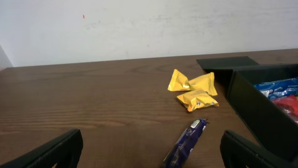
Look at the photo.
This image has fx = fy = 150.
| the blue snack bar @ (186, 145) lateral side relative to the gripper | right |
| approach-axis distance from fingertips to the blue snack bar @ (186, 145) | 10.8 cm |
